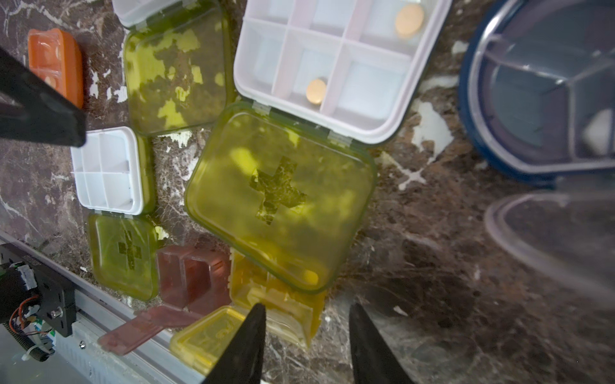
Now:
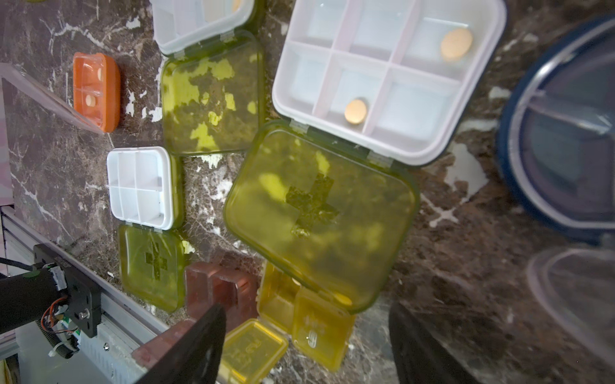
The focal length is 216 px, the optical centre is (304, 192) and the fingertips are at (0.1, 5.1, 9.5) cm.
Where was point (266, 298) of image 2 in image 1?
[238, 284]
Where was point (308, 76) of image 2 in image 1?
[269, 56]
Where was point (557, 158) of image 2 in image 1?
[516, 109]
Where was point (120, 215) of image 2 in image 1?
[88, 203]
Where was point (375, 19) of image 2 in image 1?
out of view
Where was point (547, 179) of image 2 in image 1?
[507, 130]
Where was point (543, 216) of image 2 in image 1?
[503, 165]
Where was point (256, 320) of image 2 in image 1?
[229, 307]
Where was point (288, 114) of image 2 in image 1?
[250, 96]
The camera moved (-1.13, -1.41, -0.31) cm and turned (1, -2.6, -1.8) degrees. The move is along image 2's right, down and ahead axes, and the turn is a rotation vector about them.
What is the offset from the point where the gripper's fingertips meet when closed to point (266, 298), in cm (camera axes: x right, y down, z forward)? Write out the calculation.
Same point in image 1: (238, 284)
Lens distortion: small, but non-square pixels can throw off triangulation
Depth: about 14.0 cm
Right of the camera: about -2.5 cm
Down from the camera: about 6.4 cm
From the fingertips = (right, down, depth) - fingertips = (-2.5, 6.4, 14.0) - (0.1, 5.1, 9.5) = (-2.6, 1.3, 4.5) cm
Would closing now pinch that exact spot? no
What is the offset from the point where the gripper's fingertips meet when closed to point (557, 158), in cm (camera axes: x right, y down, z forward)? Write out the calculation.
Same point in image 1: (516, 109)
Lens distortion: small
Corrected for the turn = (516, 109) rotated by (-1, 2.6, 1.8) degrees = (537, 117)
Shift in y = 117 - 158 = -41 px
Pixels from centre = 117 - 192 = -75 px
Depth = (focal length * move down - pixels from centre * move ahead) / shift = (216 * (-1.41) - (-75) * (-0.31)) / (-41) = (-304.56 - 23.25) / (-41) = -327.81 / (-41) = 8.0 cm
Right of the camera = (x - centre x) * depth / focal length = (557 - 304) * 8.0 / 216 = 9.4 cm
Down from the camera = (y - centre y) * depth / focal length = (158 - 192) * 8.0 / 216 = -1.3 cm
From the fingertips = (right, down, depth) - fingertips = (9.4, -1.3, 8.0) - (0.1, 5.1, 9.5) = (9.3, -6.4, -1.5) cm
Would closing now pinch that exact spot? no
